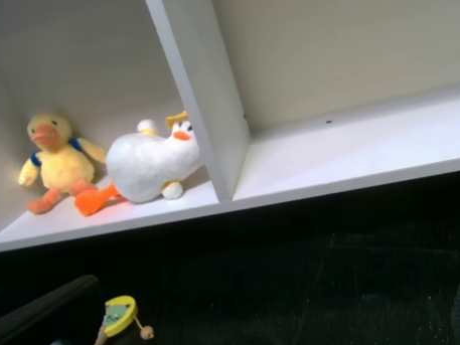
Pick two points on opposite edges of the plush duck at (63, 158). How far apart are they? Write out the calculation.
Actual size ≈ 10.9 cm
Endpoints: (56, 203), (69, 124)
Apparent size = √((69 - 56)² + (203 - 124)²) = 80 px
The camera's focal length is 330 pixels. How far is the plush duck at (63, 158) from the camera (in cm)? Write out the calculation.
Depth = focal length · actual size / apparent size = 330 · 10.9 / 80 = 45.0 cm
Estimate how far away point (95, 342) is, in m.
0.095
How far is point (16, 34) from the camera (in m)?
0.416
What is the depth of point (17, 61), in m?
0.432
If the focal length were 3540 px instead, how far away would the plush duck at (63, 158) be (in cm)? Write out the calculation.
Depth = focal length · actual size / apparent size = 3540 · 10.9 / 80 = 482.3 cm
